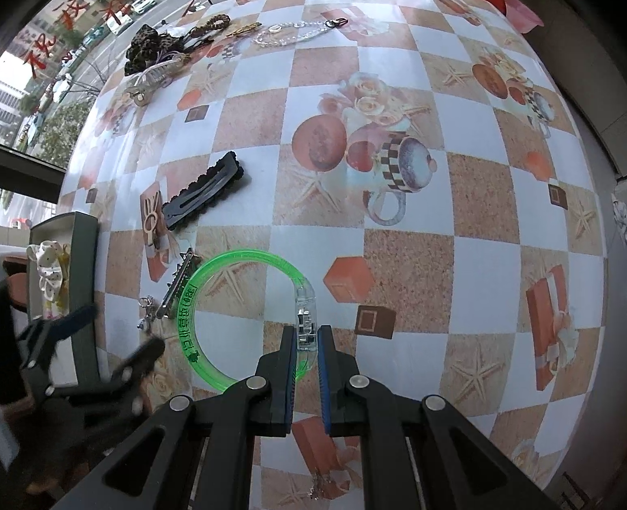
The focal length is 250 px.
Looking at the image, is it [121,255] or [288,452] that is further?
[121,255]

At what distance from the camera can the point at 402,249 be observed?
158 millimetres

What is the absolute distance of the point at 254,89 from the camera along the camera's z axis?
19.6 cm

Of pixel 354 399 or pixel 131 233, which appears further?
pixel 131 233

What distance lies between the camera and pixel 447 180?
0.519 ft

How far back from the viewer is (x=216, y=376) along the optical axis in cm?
11.7

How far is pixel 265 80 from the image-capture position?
0.20 meters

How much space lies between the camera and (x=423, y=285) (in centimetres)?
15.3

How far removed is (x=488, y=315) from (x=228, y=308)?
7.45 inches

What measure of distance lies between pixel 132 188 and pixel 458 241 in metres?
0.30

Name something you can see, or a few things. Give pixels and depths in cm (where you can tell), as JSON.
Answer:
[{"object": "green bangle", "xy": [198, 287]}, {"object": "clear chain", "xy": [295, 29]}, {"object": "dark scrunchie", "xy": [149, 45]}, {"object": "bench", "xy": [453, 206], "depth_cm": 15.6}]

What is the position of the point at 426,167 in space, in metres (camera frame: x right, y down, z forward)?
(0.082, -0.065, 0.162)

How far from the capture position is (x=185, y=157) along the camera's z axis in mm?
197

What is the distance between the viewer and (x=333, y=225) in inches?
6.59

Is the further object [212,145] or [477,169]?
[212,145]

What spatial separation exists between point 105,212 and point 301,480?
338 millimetres

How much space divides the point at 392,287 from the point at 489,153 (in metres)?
0.14

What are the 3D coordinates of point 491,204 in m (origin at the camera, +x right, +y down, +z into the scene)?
(0.134, -0.040, 0.150)
